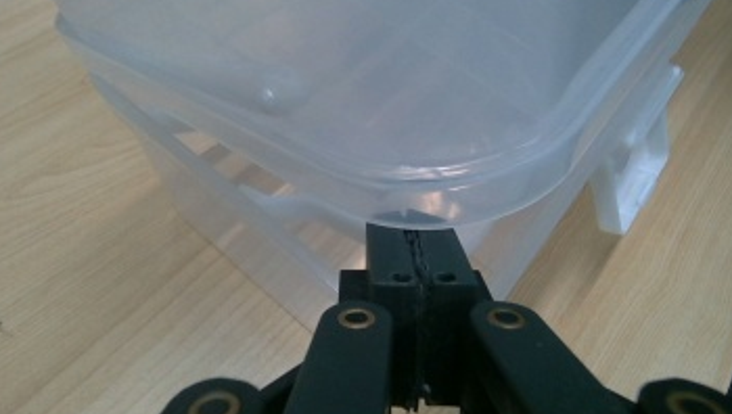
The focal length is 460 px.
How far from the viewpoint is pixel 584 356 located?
0.24m

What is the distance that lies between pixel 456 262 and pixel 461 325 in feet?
0.04

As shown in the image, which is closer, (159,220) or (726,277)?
(159,220)

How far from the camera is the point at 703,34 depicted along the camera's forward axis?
39.6cm

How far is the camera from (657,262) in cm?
27.2

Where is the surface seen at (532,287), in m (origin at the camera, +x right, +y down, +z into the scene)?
(0.093, 0.045, 0.255)

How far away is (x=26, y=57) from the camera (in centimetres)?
30.1

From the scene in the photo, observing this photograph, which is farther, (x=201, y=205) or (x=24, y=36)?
(x=24, y=36)

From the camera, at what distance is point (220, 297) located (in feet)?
0.76

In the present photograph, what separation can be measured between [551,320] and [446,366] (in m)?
0.19

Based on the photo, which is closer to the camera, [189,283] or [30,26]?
[189,283]

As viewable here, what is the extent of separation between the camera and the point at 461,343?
0.260ft

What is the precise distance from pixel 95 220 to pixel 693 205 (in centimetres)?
36.5

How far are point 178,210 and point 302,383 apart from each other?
0.22 metres

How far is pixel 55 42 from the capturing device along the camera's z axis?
1.020ft

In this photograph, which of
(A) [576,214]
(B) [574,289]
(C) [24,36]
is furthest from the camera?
(C) [24,36]

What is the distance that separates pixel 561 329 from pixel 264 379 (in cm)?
15.7

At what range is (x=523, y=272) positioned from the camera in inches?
10.19

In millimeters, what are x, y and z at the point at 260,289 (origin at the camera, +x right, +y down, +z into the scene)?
(-56, 43, 236)

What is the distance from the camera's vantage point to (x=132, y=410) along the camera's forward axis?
200mm

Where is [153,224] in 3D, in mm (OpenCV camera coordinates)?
(-118, 10, 249)

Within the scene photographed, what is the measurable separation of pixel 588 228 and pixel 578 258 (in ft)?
0.08

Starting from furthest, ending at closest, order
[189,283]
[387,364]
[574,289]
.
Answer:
[574,289], [189,283], [387,364]
